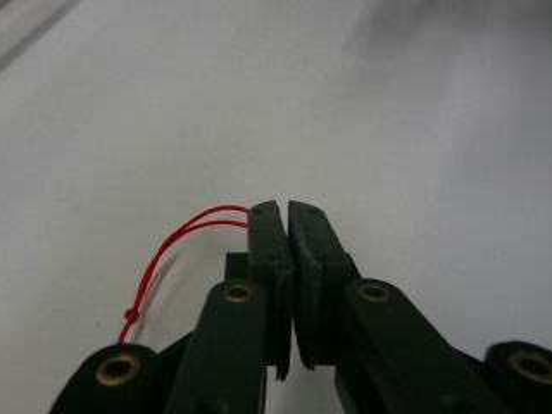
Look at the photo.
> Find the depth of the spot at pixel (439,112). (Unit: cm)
~17.1 cm.
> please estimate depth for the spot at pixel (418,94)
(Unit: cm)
~17.6 cm.
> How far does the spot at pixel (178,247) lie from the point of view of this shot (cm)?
~13.6 cm.
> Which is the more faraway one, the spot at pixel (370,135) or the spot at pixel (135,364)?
The spot at pixel (370,135).
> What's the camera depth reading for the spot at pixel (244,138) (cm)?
~16.2 cm.
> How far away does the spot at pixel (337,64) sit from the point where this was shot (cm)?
~18.6 cm.
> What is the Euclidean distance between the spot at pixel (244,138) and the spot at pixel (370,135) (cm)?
~5.4 cm.
